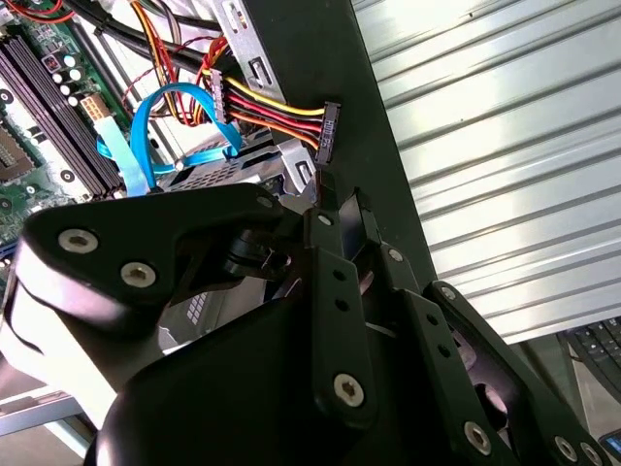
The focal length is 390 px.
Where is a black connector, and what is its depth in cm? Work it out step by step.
Position in the image: (327, 131)
Edge pixels: (322, 165), (333, 102)
Apparent span = √((333 − 322)² + (165 − 102)²) = 64 px
True span ≈ 2.5 cm
Depth = focal length × true span ÷ apparent span = 390 × 2.5 ÷ 64 = 15.2 cm
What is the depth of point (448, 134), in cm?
33.8
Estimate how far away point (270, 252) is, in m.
0.113
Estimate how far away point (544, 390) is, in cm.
9.3
